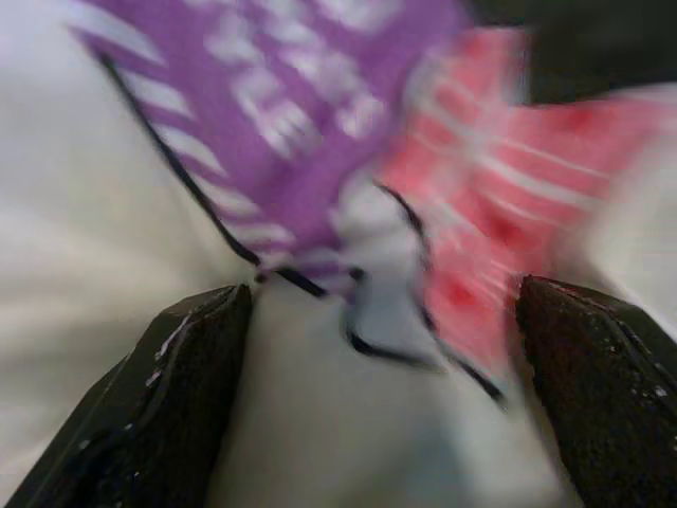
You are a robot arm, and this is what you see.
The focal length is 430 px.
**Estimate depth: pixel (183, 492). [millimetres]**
roughly 70 millimetres

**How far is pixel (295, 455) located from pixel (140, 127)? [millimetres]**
roughly 75 millimetres

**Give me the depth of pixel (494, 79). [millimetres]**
roughly 100 millimetres

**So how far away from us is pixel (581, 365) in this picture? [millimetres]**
roughly 79 millimetres

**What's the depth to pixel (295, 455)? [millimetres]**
roughly 83 millimetres

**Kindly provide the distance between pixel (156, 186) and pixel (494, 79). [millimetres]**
roughly 80 millimetres

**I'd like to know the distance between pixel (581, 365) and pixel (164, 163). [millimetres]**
roughly 96 millimetres

